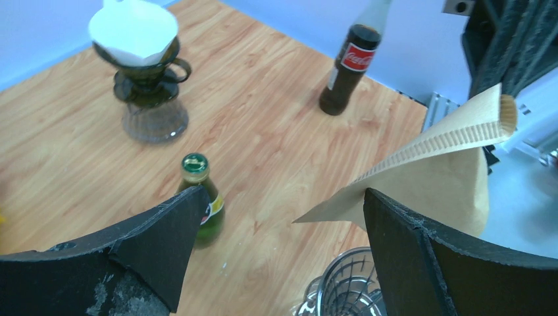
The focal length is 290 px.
Query: Please estimate how far the white filter at (132, 26) lies ahead of the gripper tips along its pointing axis.
[1] 15.8 cm
[2] 27.1 cm
[3] 5.3 cm
[4] 9.2 cm
Result: 2
Query: Estimate the left/right move needed to align the gripper with the beige paper coffee filter at (431, 176).
[1] 7.4 cm left
[2] 7.4 cm right
Result: 2
Query: Determine the left-right offset of the white filter at (132, 26) from the fingertips.
[1] 18.9 cm right
[2] 18.9 cm left
Result: 2
